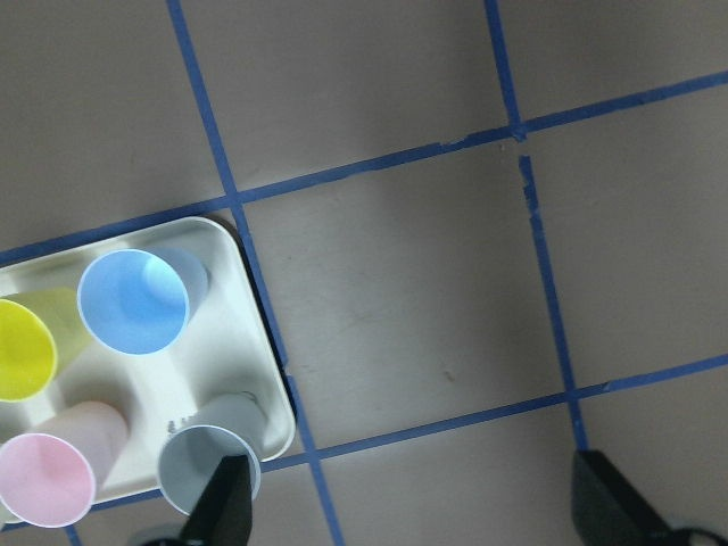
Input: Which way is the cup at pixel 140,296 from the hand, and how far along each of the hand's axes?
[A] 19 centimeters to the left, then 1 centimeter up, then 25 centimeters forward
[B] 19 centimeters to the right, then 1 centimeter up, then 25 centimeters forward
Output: A
